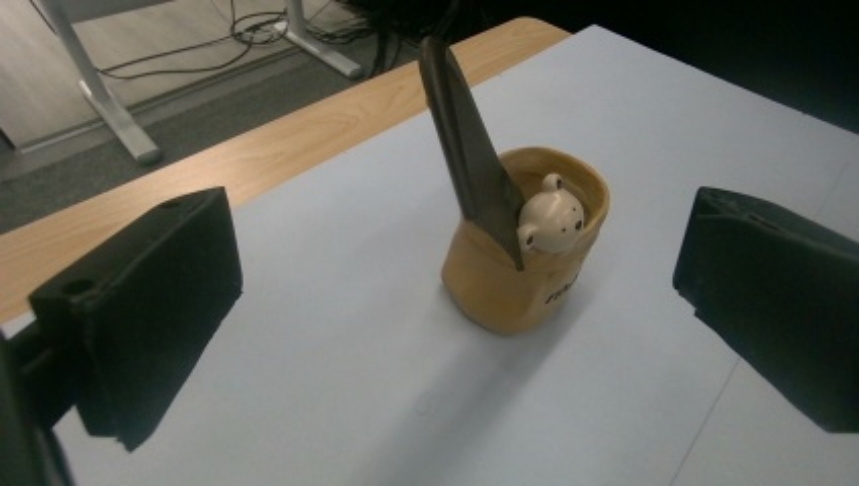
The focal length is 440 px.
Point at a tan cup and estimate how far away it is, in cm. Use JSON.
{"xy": [509, 298], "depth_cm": 22.9}
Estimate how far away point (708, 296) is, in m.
0.077
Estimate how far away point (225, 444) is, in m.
0.208
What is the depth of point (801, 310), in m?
0.062
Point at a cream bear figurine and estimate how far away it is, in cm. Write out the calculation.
Location: (554, 211)
Edge pixels: (533, 247), (571, 195)
Size in the image = sqrt((571 - 533)^2 + (247 - 195)^2) = 64 px
True size ≈ 2.7 cm
Distance = focal length * true size / size in the image = 440 * 2.7 / 64 = 18.6 cm
